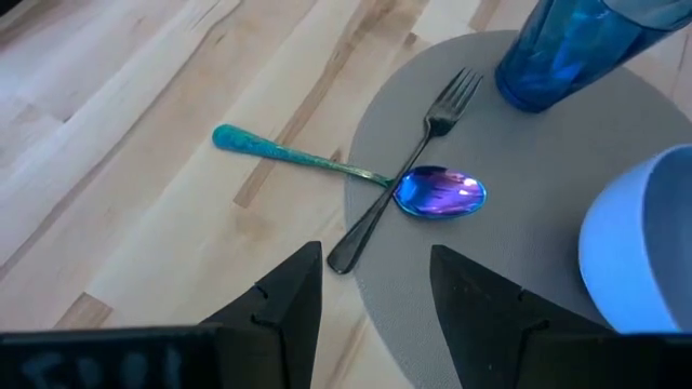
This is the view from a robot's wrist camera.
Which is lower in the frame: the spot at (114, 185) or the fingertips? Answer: the fingertips
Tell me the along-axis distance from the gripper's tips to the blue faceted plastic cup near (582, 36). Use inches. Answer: roughly 6.3 inches
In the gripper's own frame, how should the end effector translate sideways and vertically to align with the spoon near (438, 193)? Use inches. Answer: right: 2.1 inches, then down: 1.1 inches
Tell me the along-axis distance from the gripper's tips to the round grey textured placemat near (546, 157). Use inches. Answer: roughly 8.1 inches
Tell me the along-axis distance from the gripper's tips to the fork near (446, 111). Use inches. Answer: roughly 8.4 inches
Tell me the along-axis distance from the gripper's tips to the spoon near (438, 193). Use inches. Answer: roughly 5.5 inches
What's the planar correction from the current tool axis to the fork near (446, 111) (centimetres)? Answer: right: 7.3 centimetres, then up: 2.2 centimetres
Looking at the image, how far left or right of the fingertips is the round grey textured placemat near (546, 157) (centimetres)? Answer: right: 16.3 centimetres
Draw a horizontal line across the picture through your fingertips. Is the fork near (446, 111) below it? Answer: no
